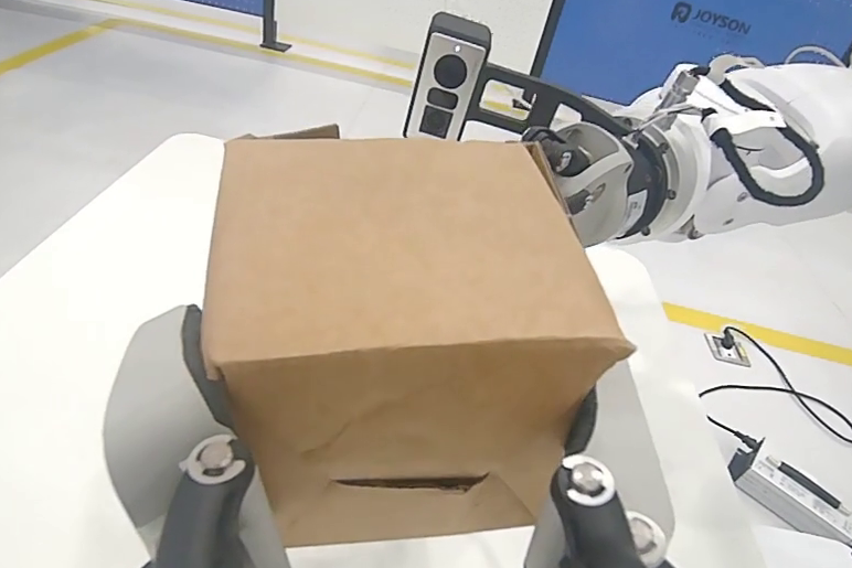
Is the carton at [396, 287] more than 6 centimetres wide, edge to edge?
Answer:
yep
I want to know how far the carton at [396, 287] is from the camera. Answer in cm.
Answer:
10.3
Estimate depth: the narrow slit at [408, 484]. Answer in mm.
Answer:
124
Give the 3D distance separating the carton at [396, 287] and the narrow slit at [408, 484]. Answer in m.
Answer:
0.049
